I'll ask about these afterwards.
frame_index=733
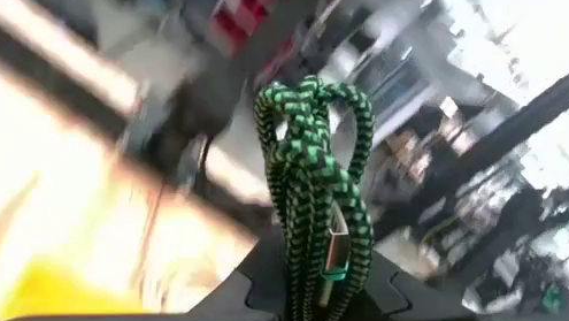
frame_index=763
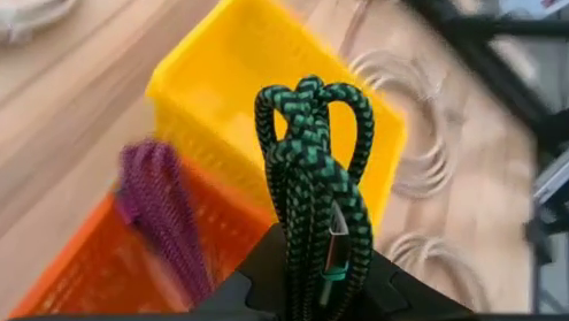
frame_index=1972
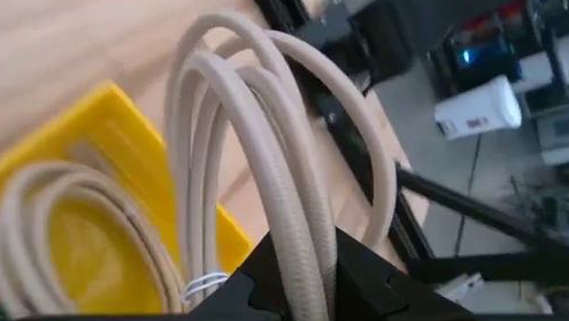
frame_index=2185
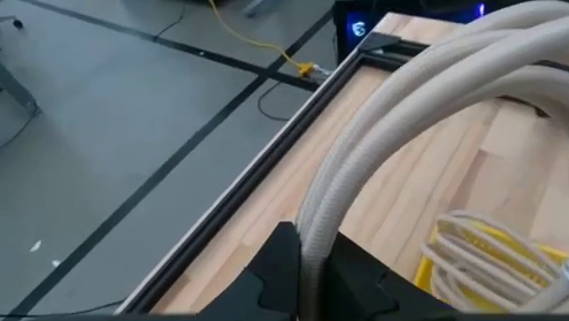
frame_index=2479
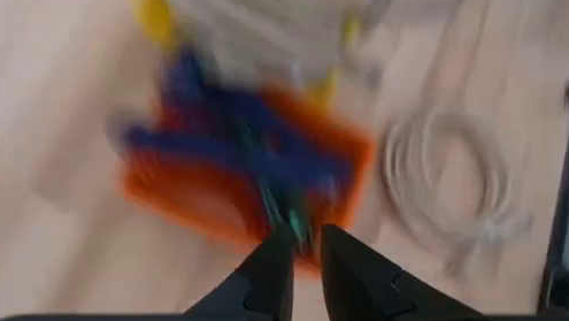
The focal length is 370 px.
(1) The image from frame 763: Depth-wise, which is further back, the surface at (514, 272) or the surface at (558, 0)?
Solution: surface at (558, 0)
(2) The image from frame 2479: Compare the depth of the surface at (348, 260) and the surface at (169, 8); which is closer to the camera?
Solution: surface at (348, 260)
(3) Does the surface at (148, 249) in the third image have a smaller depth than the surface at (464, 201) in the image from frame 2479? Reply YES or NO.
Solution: YES
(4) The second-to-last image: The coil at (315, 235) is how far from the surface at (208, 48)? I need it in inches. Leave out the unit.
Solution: 104.6
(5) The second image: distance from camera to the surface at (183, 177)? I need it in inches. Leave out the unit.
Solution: 6.1
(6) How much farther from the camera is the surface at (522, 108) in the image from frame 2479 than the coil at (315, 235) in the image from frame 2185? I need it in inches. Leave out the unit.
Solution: 14.6
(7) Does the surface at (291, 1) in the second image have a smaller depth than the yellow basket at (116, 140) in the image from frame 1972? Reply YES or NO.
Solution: NO
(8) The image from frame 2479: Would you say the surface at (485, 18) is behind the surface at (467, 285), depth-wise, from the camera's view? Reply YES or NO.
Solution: YES
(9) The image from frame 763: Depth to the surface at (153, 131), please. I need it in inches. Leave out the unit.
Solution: 9.7
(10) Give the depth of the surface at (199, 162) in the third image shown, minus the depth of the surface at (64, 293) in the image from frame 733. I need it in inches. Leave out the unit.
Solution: -5.2
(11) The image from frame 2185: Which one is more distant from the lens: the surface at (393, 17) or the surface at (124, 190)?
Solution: surface at (124, 190)
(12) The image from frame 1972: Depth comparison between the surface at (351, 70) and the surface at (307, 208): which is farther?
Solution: surface at (351, 70)
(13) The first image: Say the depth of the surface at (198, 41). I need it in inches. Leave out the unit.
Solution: 147.4
